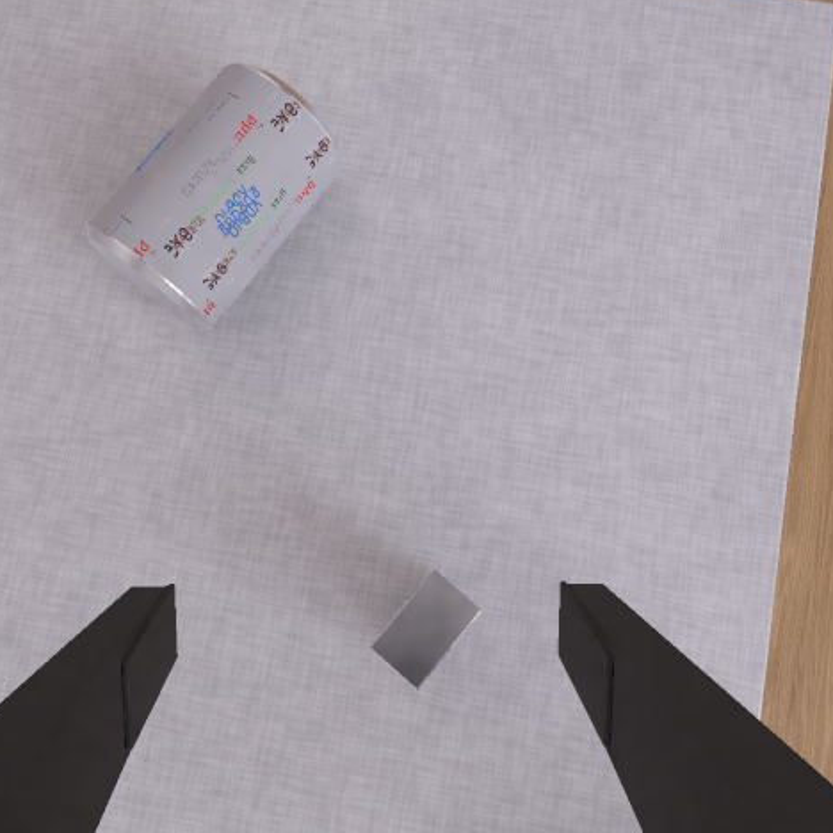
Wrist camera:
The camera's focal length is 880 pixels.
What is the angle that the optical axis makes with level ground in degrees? 79°
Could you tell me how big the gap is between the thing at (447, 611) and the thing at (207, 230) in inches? 6.1 inches
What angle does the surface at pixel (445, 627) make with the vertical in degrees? 90°
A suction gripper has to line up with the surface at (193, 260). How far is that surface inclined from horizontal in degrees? 39°
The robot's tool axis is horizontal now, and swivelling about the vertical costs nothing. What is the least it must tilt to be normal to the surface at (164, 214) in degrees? 86°
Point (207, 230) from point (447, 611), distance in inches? 7.7 inches
